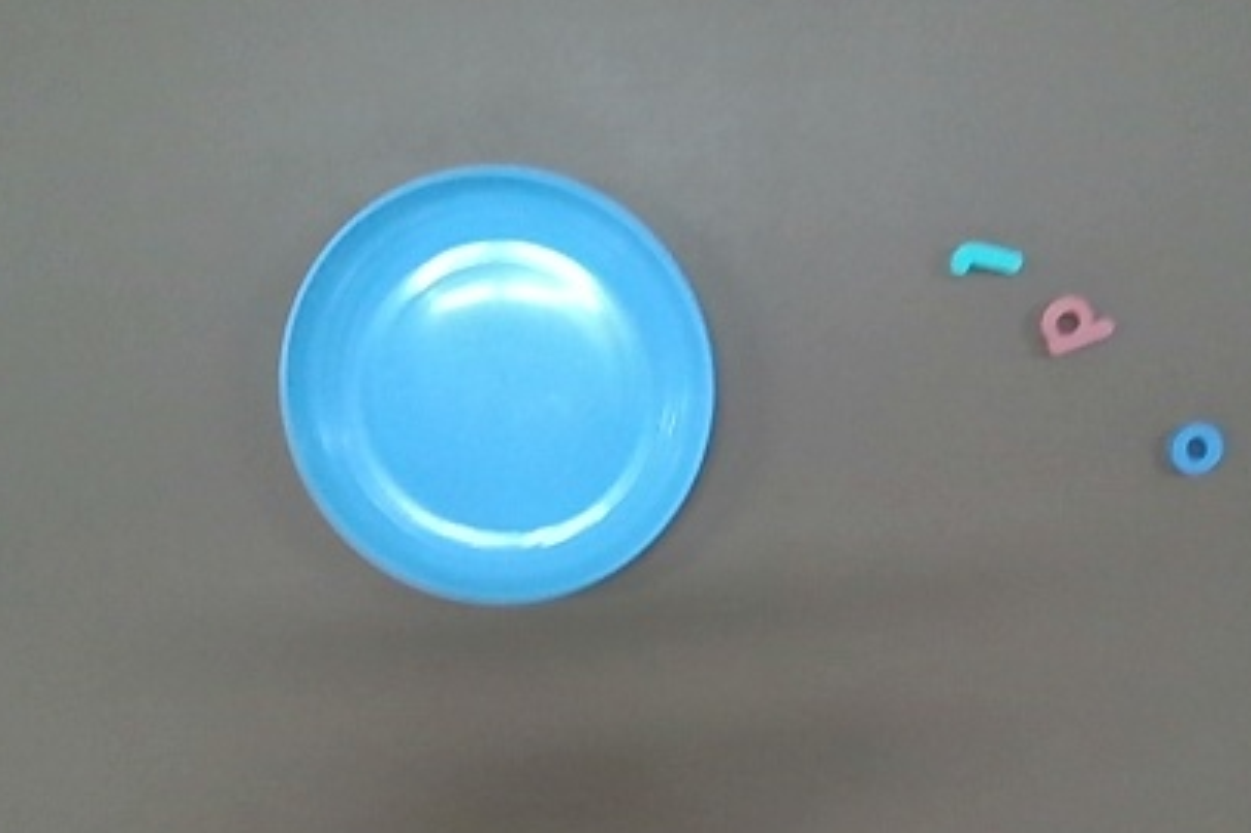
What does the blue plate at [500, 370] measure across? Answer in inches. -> 7.8 inches, roughly.
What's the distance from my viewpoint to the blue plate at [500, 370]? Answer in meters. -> Roughly 0.566 meters from the viewpoint.
